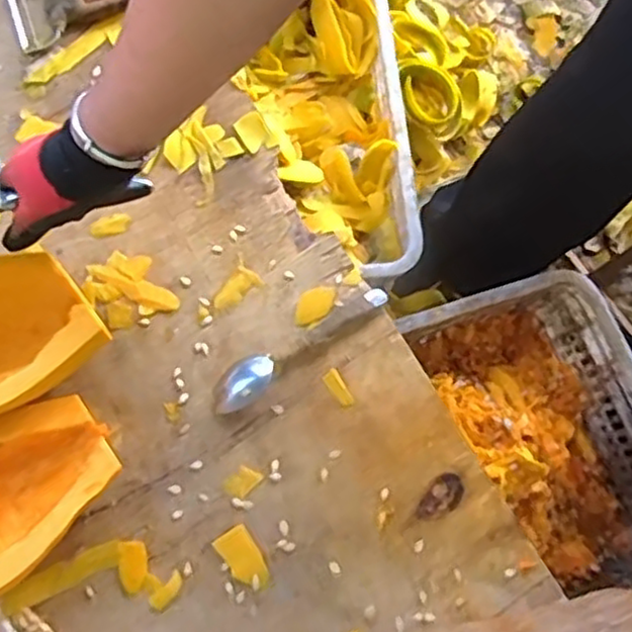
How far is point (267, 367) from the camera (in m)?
0.69
